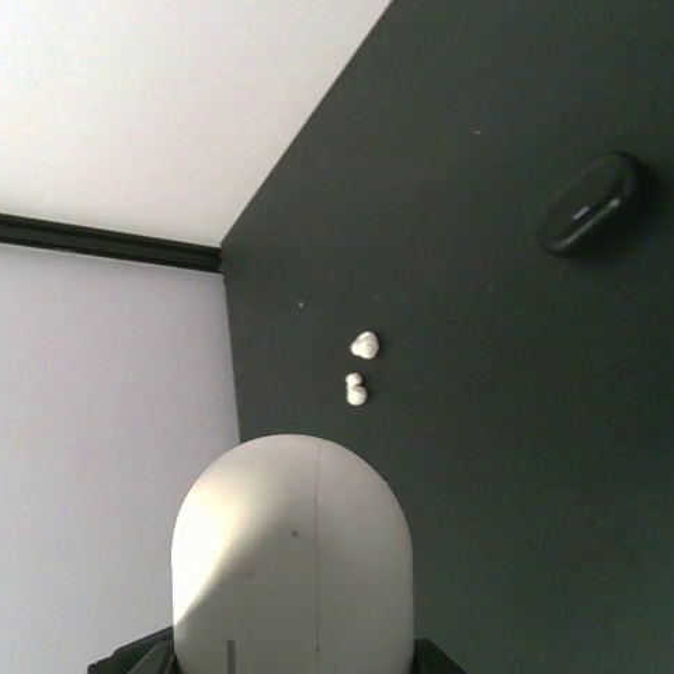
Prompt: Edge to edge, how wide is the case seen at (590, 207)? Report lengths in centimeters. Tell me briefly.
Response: Something like 3.8cm.

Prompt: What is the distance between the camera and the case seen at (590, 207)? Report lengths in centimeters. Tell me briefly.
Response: Roughly 32.3cm.

